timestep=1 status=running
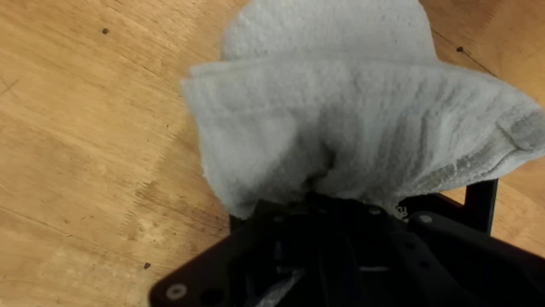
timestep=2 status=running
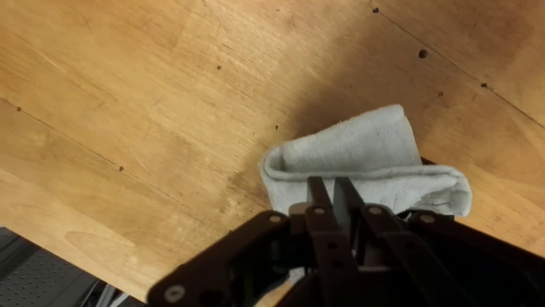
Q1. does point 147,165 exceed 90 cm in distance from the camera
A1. no

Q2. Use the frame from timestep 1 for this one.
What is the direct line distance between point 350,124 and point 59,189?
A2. approximately 24.1 cm

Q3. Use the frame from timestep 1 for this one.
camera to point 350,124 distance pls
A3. approximately 15.0 cm

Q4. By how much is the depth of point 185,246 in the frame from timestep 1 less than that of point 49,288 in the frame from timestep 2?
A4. 69.5 cm

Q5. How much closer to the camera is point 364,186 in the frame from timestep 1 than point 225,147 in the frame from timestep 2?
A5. 21.4 cm

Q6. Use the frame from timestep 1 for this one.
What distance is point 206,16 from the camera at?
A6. approximately 24.3 cm

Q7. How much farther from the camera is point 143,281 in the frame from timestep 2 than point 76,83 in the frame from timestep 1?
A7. 16.7 cm

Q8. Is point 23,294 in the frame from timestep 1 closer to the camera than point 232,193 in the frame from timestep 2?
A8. yes

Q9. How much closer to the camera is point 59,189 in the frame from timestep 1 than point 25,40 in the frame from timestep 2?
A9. 9.1 cm

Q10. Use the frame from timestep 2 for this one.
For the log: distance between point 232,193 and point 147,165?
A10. approximately 10.8 cm

